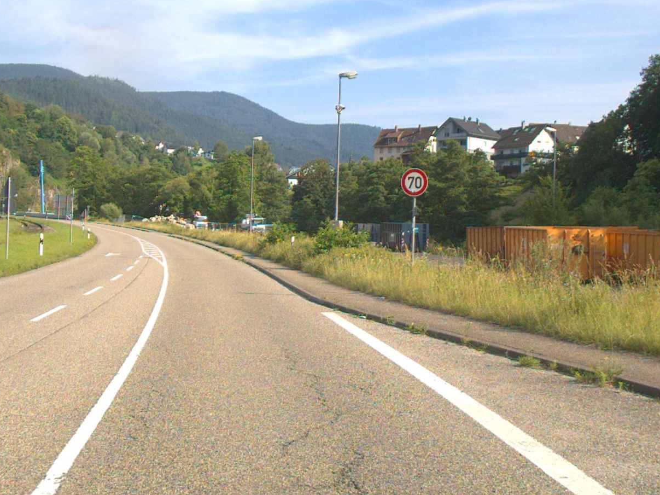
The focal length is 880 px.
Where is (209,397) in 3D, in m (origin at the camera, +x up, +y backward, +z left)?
(-1.38, -8.48, 1.16)

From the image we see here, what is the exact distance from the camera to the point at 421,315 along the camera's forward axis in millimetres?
15781

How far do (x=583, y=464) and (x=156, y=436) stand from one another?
123 inches

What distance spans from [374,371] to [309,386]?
1185mm

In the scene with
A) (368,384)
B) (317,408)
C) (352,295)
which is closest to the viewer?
(317,408)

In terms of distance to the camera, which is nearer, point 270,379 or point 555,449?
point 555,449

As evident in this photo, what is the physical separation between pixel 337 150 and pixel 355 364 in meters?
29.2

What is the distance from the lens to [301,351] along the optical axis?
11894 mm

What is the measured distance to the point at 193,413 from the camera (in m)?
7.65

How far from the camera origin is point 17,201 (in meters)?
32.6

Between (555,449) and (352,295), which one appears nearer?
(555,449)

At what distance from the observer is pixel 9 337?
42.9 ft

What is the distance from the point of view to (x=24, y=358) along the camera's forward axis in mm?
11071

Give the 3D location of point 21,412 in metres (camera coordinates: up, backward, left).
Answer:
(-1.39, -7.67, 2.72)

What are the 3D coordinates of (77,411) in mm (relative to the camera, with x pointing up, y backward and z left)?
(-1398, -7832, 2259)

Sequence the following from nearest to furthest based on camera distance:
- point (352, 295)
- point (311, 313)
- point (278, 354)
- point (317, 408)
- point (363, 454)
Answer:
point (363, 454)
point (317, 408)
point (278, 354)
point (311, 313)
point (352, 295)

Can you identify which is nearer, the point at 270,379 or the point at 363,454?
the point at 363,454

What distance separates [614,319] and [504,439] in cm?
595

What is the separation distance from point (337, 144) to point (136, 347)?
28.0 metres

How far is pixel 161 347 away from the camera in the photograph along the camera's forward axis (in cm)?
1228

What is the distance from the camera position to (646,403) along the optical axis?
27.6ft

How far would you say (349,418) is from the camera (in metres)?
7.57

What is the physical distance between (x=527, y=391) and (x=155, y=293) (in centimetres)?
1517
